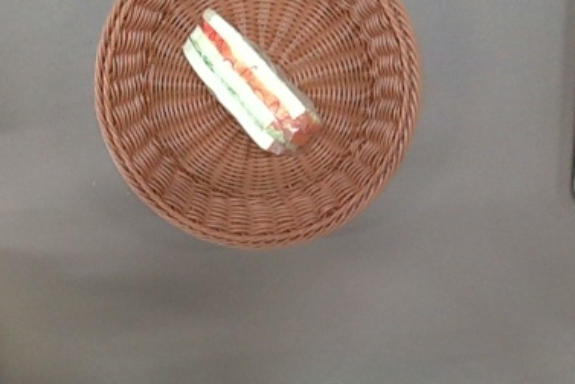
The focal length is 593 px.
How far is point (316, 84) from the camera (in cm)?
57.1
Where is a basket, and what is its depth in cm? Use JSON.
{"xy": [149, 142], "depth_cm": 58.2}
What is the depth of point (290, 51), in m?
0.56
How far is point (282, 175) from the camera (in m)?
0.60
